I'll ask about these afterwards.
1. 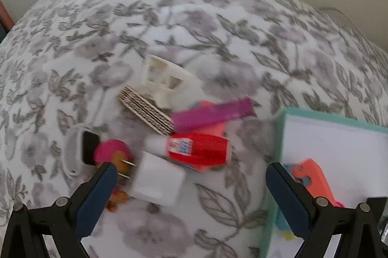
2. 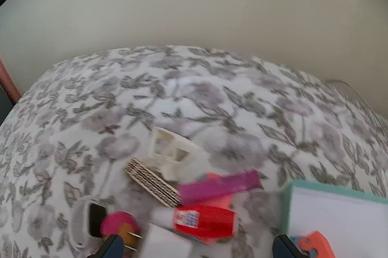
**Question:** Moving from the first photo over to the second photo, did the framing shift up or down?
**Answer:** up

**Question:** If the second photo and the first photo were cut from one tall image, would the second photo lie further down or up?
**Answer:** up

